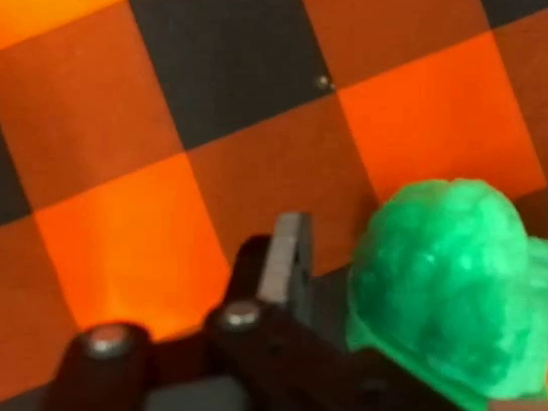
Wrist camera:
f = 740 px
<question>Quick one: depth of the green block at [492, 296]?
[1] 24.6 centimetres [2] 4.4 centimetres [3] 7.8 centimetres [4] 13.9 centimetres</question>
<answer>[4]</answer>
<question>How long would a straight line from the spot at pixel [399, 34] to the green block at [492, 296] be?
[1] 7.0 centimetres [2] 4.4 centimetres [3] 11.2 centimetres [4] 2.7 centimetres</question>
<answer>[1]</answer>
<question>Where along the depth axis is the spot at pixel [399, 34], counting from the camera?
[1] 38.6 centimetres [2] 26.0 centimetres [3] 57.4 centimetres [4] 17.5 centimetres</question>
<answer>[4]</answer>
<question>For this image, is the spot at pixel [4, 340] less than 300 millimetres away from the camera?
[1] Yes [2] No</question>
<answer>[1]</answer>
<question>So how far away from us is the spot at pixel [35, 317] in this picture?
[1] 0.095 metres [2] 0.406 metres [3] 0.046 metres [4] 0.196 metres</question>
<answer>[4]</answer>
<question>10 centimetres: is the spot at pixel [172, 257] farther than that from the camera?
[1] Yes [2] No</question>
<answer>[1]</answer>
